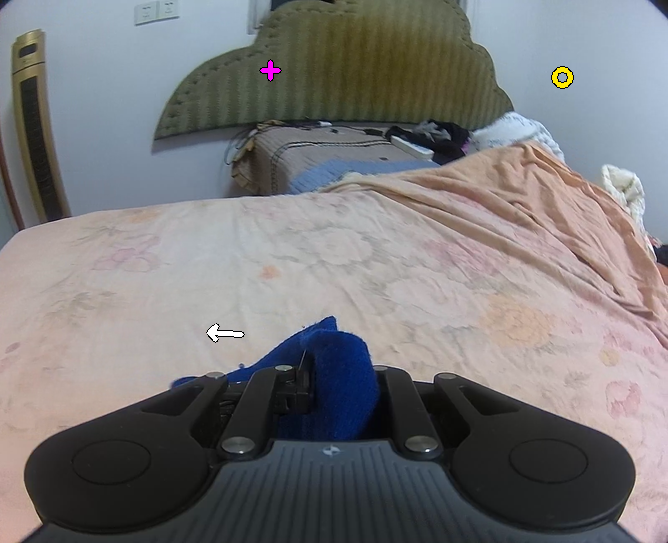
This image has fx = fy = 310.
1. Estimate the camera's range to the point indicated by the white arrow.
11.1 inches
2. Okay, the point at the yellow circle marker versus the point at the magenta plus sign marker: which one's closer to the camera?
The point at the magenta plus sign marker
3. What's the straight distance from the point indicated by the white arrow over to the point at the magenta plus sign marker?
42.9 inches
